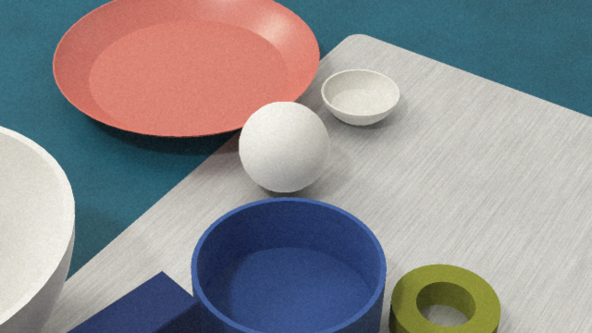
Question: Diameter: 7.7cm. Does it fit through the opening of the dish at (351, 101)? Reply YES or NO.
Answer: NO

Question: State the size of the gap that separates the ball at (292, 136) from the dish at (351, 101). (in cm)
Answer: 3.8cm

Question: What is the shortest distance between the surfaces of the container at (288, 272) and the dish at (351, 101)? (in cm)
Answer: 11.7cm

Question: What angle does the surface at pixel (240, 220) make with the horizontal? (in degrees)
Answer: 90 degrees

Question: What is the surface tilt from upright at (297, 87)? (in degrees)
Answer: 52 degrees

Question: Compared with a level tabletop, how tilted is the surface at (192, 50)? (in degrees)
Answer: 0 degrees

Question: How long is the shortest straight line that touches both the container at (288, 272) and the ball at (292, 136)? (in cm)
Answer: 3.4cm

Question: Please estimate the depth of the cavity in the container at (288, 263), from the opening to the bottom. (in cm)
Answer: 3.7cm

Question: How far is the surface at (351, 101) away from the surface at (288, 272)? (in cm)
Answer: 17.2cm

